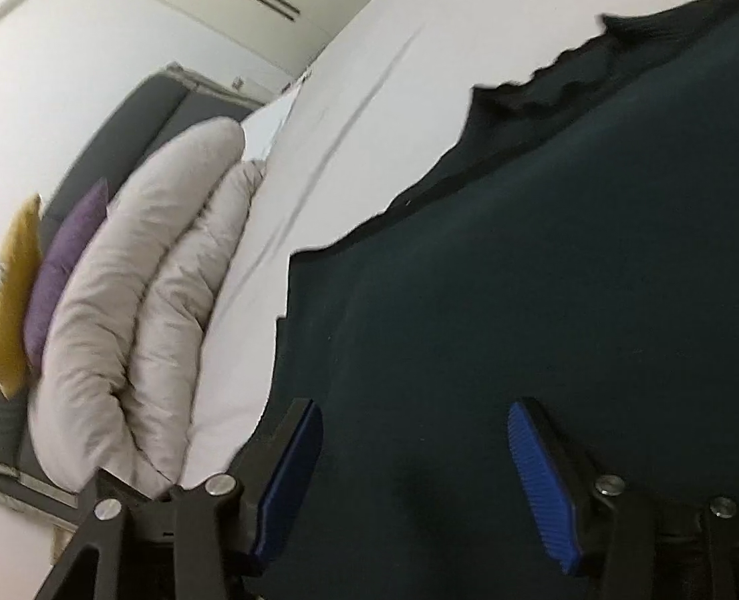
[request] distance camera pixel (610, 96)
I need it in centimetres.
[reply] roughly 15.2 centimetres
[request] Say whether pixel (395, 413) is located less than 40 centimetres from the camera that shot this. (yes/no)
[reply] yes
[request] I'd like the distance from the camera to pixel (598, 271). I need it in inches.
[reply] roughly 5.2 inches
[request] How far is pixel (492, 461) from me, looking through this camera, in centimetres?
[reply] roughly 14.1 centimetres
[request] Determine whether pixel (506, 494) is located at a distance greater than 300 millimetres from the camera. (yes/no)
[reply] no
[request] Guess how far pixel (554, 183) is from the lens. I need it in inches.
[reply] roughly 6.2 inches
